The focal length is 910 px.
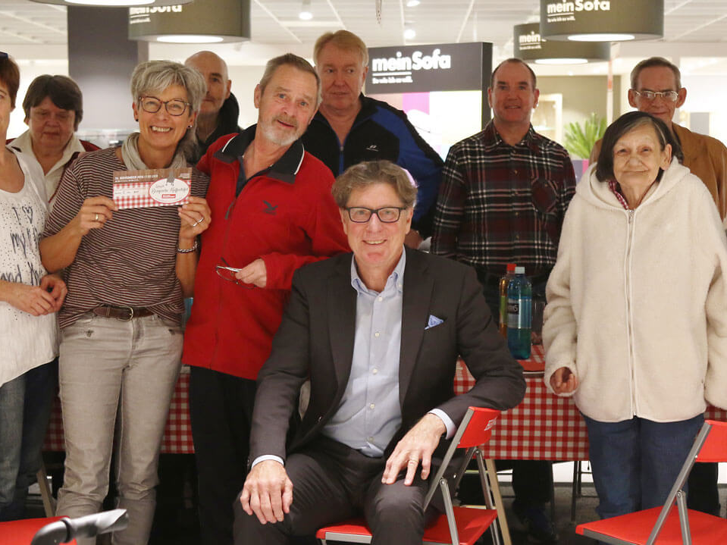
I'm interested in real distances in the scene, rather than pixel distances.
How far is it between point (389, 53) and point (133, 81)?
5.43 m

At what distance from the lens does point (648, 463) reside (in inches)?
108

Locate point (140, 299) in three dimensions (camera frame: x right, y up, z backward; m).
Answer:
(-0.68, -0.08, -2.79)

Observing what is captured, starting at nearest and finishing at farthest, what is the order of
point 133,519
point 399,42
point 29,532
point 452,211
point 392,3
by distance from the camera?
1. point 29,532
2. point 133,519
3. point 452,211
4. point 392,3
5. point 399,42

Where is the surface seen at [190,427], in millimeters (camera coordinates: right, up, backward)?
(-629, -566, -3341)

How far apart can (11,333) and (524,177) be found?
2.12 m

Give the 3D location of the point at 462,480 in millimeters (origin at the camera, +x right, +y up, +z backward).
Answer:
(452, -945, -4152)

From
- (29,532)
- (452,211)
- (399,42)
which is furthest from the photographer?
(399,42)

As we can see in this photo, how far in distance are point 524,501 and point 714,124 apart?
17.3m

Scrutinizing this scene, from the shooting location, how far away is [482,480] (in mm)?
2668

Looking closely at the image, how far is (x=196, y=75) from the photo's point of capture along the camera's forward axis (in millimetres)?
2803

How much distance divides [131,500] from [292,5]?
31.6 feet

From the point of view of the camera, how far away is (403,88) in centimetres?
787

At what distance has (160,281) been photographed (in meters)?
2.81

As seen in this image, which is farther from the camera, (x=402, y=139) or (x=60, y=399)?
(x=402, y=139)

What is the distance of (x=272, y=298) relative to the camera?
2.85 m

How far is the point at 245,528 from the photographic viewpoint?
2452 millimetres

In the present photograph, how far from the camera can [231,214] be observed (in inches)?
111

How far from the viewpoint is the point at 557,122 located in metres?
19.6

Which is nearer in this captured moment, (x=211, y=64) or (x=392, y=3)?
(x=211, y=64)

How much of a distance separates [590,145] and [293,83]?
44.4 ft

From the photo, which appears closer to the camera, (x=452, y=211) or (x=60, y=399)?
(x=60, y=399)

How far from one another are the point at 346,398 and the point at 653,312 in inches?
37.1
